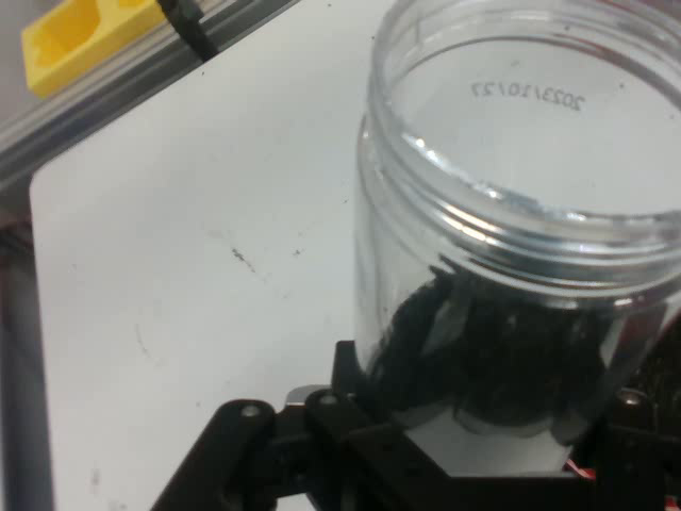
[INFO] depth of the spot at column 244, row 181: 62.3 centimetres
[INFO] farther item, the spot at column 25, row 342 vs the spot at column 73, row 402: The spot at column 25, row 342
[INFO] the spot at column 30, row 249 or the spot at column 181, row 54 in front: The spot at column 181, row 54
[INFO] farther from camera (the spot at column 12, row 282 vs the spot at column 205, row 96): The spot at column 12, row 282
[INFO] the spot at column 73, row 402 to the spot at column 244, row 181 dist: 25.2 centimetres
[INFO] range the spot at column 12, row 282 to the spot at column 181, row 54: 42.9 centimetres
